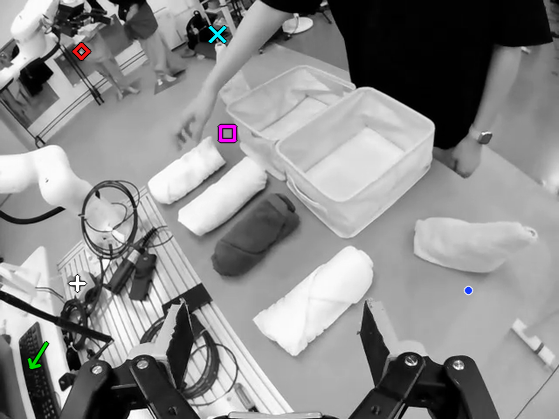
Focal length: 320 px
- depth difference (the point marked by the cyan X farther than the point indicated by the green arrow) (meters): 2.564
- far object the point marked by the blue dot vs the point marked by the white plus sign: point marked by the white plus sign
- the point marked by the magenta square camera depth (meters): 0.934
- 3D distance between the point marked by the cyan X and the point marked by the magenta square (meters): 3.087
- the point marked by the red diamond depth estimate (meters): 2.591
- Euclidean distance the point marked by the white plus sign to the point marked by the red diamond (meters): 3.020
